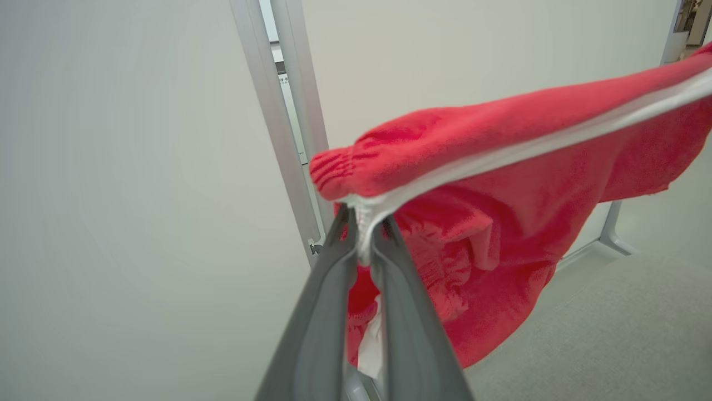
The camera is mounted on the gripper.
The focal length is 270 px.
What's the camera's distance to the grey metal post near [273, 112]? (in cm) approx. 36.9cm
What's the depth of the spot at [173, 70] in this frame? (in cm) approx. 30.9cm
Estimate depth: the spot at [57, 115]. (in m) approx. 0.283m
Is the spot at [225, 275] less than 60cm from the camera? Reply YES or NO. YES
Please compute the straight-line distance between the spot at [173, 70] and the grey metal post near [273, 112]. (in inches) approx. 4.8in
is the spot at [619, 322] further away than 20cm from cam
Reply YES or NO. YES
